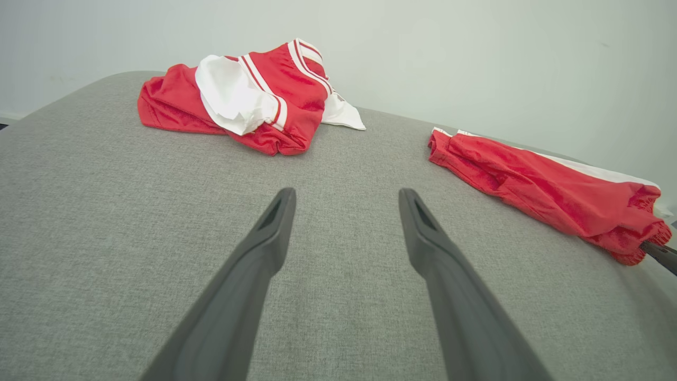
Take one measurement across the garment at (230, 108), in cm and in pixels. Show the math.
Physical size: about 23.7 cm
Endpoints: (146, 125), (333, 89)
Size in pixels = sqrt((333 - 146)^2 + (125 - 89)^2) = 190 px
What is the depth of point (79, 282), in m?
0.157
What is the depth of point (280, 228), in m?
0.081
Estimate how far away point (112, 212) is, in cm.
19.5
